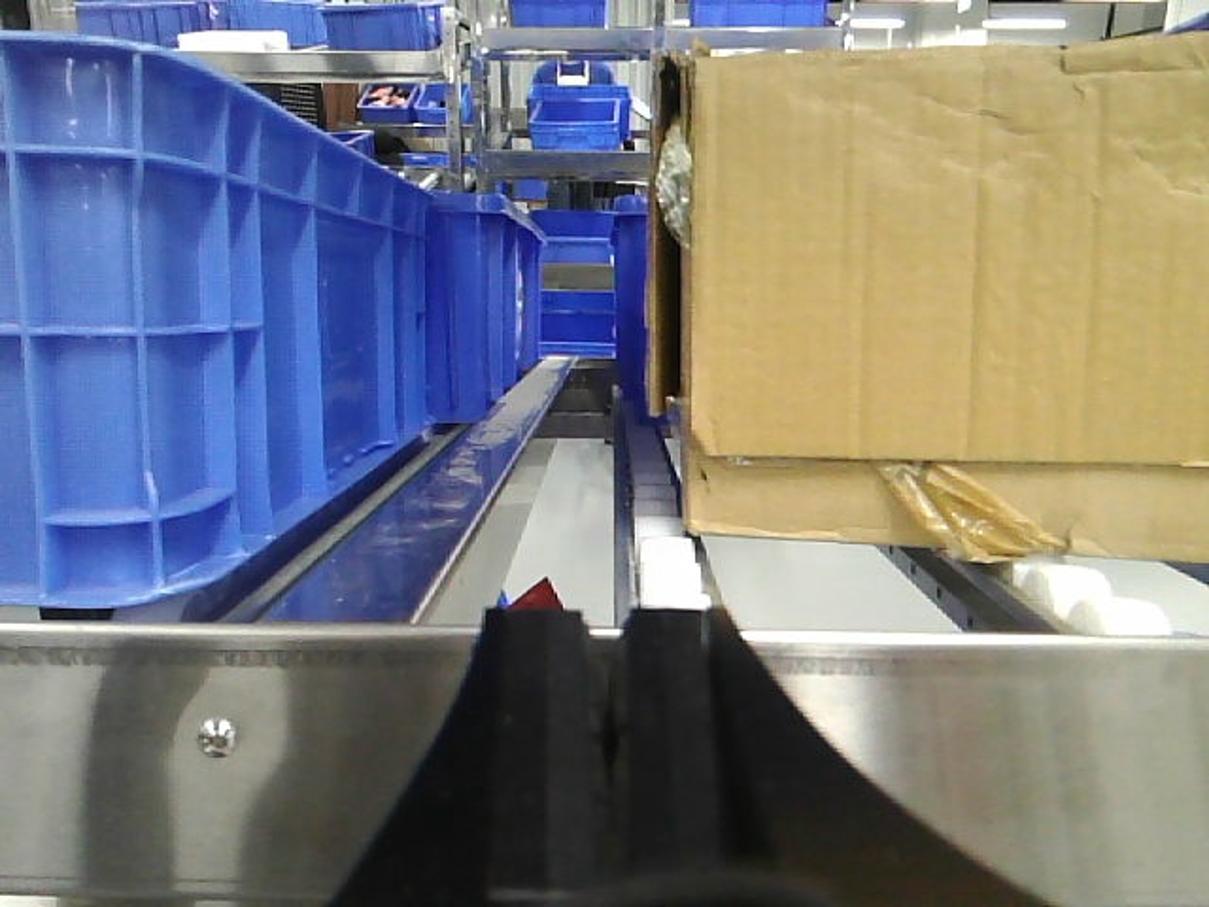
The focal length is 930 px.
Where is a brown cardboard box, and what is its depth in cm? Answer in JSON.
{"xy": [945, 248], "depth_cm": 35.7}
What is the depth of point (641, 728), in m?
0.090
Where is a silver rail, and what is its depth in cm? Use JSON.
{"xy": [248, 758], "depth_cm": 23.6}
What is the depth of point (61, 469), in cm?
27.3
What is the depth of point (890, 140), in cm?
35.5
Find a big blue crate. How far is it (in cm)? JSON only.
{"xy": [191, 322], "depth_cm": 29.3}
